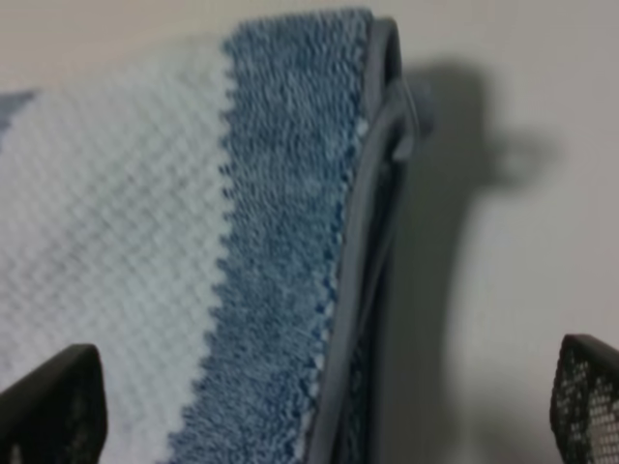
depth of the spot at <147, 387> 0.195 m
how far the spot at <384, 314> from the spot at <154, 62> 0.122 m
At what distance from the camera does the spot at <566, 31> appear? 0.189 m
